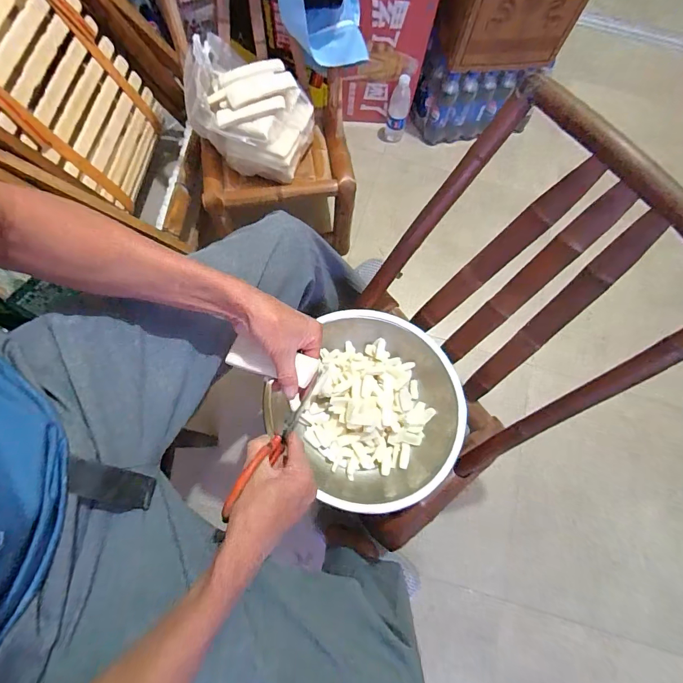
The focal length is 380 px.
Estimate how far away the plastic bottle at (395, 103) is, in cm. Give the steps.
Edges: (405, 74), (391, 142)
Actual span ≈ 22.5 cm
Apparent span = √((405 - 391)² + (142 - 74)²) = 69 px
Depth = focal length × actual span / apparent span = 380 × 22.5 / 69 = 123.9 cm
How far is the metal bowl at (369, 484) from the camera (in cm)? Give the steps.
Edges: (364, 309), (364, 515)
Actual span ≈ 36.7 cm
Apparent span = 515 - 309 = 206 px
Depth = focal length × actual span / apparent span = 380 × 36.7 / 206 = 67.7 cm
